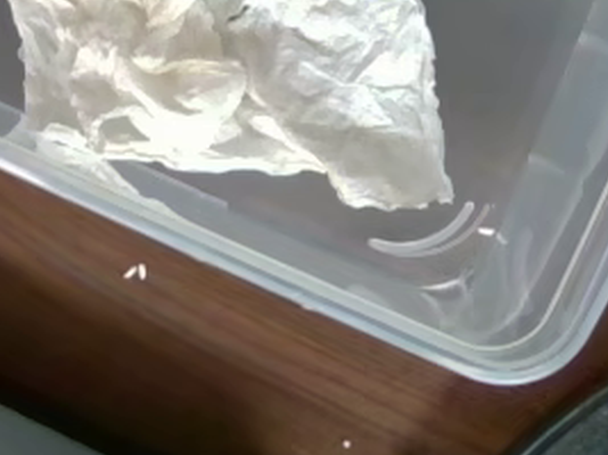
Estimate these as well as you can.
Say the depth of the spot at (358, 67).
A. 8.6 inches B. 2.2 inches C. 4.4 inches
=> A. 8.6 inches
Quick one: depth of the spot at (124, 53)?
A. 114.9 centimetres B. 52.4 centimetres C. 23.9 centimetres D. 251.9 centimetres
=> C. 23.9 centimetres
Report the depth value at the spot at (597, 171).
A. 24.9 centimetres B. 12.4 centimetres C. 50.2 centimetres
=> A. 24.9 centimetres
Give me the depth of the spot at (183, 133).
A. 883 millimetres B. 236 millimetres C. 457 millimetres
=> B. 236 millimetres
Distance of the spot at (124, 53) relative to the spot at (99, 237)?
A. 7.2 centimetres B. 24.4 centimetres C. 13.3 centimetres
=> A. 7.2 centimetres
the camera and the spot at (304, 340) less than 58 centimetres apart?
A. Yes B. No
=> A. Yes
